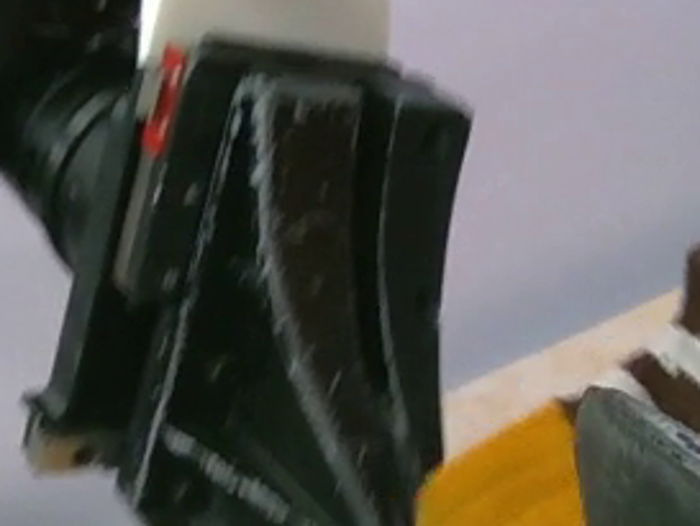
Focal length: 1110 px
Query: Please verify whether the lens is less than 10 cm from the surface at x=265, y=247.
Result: No.
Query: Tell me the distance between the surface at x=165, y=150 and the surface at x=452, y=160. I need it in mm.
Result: 58 mm.
